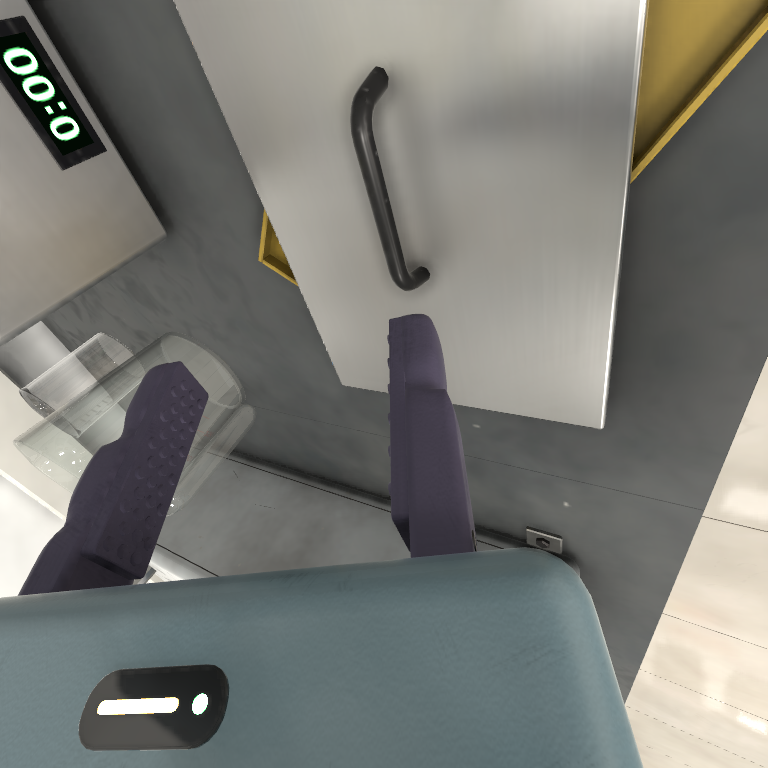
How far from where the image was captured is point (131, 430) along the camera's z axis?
0.109 metres

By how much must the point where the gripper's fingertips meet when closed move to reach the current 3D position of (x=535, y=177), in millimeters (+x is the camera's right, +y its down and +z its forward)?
(52, -63, 39)

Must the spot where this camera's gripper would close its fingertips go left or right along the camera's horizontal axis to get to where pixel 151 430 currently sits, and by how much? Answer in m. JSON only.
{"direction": "left", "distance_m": 0.060}

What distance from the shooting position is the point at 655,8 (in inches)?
4.94

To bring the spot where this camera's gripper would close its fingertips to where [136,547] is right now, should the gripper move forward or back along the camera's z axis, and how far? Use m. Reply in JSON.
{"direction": "back", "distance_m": 0.021}

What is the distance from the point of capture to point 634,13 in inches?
4.65

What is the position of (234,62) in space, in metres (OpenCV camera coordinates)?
(-0.061, -0.132, 0.179)

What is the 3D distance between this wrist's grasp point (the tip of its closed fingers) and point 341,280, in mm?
130

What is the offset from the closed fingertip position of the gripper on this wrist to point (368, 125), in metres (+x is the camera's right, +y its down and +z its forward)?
(-0.008, -0.078, 0.033)

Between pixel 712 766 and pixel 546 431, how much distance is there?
4310 millimetres

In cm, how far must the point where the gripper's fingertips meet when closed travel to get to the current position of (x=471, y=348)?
11.9

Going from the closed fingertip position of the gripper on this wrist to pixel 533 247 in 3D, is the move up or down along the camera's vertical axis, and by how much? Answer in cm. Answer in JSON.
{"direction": "up", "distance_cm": 4.3}

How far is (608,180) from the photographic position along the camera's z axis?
0.148 meters

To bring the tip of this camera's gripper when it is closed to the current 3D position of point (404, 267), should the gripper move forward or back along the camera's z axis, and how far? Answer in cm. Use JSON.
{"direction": "forward", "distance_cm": 6.8}

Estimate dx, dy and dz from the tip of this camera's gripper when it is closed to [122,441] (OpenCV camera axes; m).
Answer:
(-0.066, 0.025, -0.013)

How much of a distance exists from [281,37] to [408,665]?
0.202 metres

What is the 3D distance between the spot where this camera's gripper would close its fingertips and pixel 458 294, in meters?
0.101

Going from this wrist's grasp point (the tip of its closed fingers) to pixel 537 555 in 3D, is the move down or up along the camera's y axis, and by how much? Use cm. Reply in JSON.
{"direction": "down", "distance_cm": 3.3}

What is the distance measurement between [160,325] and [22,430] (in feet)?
0.886

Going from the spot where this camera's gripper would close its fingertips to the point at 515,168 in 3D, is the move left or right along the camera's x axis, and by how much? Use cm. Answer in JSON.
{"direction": "right", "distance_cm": 4.5}
